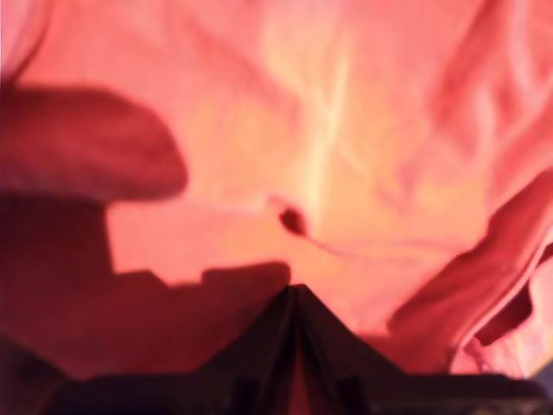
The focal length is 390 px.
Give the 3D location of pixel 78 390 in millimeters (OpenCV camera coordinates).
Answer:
(-30, 25, 56)

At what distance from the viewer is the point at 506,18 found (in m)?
0.12

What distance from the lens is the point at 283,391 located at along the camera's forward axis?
0.343ft

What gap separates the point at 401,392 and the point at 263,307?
8.3 centimetres

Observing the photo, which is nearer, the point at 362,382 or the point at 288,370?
the point at 362,382

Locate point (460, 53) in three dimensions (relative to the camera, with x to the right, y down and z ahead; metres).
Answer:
(0.056, -0.053, 0.128)

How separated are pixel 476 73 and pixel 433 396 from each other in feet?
0.38

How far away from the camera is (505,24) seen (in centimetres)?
12.5

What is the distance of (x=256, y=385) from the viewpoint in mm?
72

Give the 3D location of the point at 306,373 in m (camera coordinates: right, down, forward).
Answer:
(0.006, 0.045, 0.112)

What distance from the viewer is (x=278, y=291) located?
132 millimetres

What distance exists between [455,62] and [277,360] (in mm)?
108

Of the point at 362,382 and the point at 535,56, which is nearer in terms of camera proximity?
the point at 362,382

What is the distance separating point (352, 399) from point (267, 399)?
0.084 feet

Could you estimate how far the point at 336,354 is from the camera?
0.09 m

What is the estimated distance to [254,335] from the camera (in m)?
0.10

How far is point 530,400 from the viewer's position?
0.171 ft

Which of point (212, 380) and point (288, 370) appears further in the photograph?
point (288, 370)

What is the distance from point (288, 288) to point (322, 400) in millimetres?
43

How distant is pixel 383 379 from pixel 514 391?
18 millimetres

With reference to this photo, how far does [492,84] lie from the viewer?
133 millimetres
